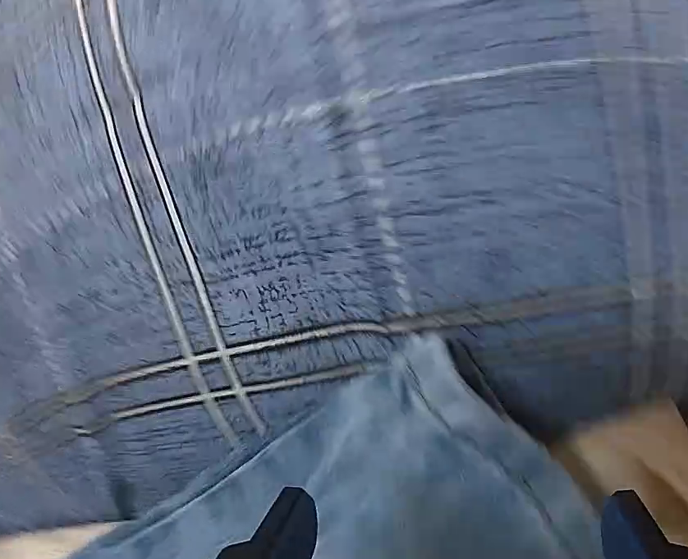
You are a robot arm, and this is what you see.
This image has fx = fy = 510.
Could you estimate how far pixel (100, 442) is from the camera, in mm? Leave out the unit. 213
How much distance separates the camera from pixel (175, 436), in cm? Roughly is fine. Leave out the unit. 20
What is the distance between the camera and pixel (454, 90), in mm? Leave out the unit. 131
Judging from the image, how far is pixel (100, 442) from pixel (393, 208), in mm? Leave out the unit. 174
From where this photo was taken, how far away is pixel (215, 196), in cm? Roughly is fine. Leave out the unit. 16
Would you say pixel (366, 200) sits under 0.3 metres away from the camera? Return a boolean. true
